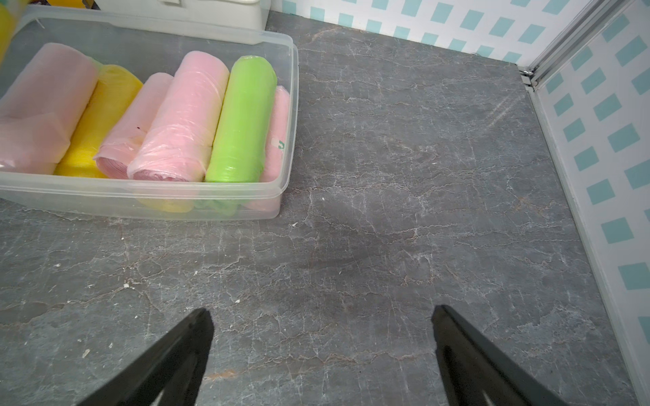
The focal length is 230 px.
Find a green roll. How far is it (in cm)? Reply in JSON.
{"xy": [242, 129], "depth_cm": 21.6}
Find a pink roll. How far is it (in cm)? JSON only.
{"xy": [172, 157], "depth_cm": 18.9}
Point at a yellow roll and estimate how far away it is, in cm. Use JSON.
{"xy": [118, 88], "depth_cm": 26.7}
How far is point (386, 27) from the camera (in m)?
0.485
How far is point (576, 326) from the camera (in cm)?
26.0
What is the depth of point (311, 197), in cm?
29.1
